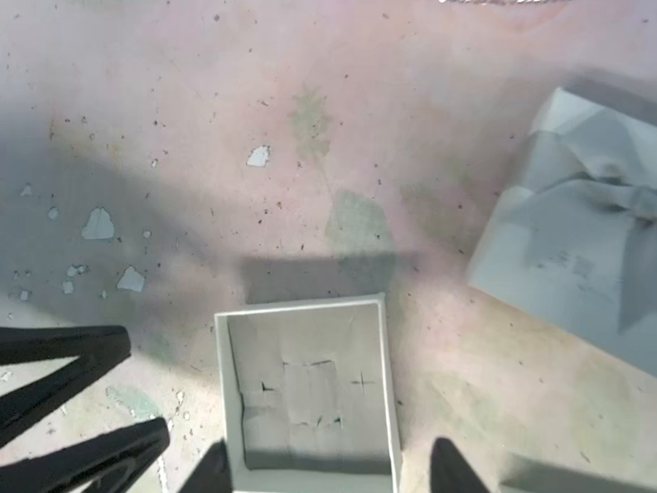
1. how far forward must the claw go to be level with the box located at <305, 373>
A: 17.1 cm
B: 8.4 cm
B
2. Q: lateral offset of the box located at <305, 373> from the end effector's fingertips. Use cm.
Left by 0.9 cm
